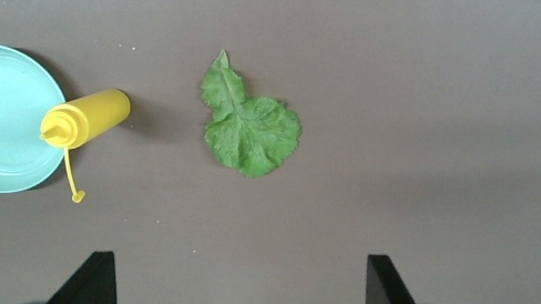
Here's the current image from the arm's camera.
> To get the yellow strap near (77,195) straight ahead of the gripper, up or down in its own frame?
down
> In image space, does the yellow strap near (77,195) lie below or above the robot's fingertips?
Above
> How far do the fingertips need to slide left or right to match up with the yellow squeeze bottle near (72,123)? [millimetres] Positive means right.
-186
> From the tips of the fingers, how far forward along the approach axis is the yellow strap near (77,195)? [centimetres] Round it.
31
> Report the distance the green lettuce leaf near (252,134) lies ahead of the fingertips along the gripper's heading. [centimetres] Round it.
41
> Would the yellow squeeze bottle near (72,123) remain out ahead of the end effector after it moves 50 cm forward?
No
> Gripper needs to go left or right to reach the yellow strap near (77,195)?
left
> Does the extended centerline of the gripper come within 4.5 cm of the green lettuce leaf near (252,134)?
Yes
